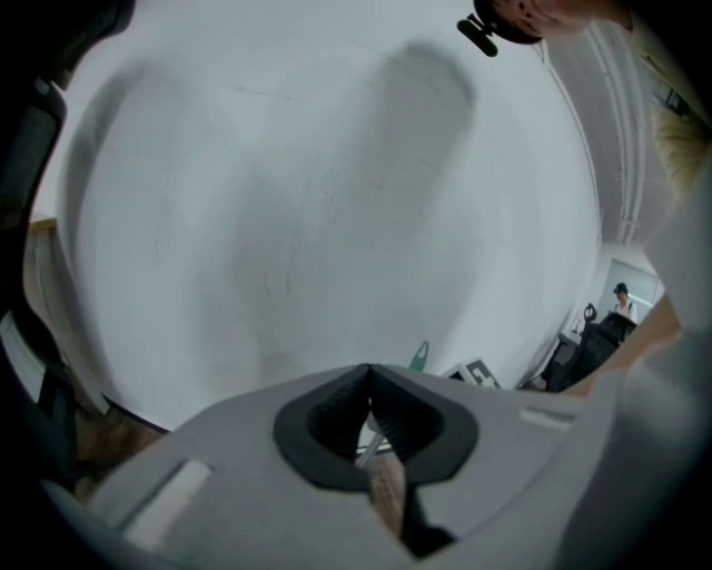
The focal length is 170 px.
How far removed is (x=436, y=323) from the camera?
37.2 centimetres

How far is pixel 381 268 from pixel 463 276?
0.683 ft

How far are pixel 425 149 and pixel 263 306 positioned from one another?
0.381 m

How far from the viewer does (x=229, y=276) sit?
218 mm

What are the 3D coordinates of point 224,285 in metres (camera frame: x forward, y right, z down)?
(0.219, -0.215, 0.005)

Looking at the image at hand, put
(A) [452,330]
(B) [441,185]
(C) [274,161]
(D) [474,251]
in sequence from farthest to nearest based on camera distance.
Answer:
(A) [452,330], (D) [474,251], (B) [441,185], (C) [274,161]

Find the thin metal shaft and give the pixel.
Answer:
(375, 440)

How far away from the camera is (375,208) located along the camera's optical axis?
0.249 m

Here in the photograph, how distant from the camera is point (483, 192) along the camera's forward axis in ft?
0.957

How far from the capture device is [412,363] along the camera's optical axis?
15.63 inches

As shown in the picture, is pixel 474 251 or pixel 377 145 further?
pixel 474 251

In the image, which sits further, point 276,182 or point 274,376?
point 274,376

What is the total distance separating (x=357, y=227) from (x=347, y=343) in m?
0.216

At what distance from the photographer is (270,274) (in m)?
0.237

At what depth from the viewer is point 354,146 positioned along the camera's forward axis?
0.682 feet

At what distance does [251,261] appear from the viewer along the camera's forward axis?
222mm

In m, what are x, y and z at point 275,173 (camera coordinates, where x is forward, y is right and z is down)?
(0.193, -0.120, -0.151)

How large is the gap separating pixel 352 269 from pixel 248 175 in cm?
21.0
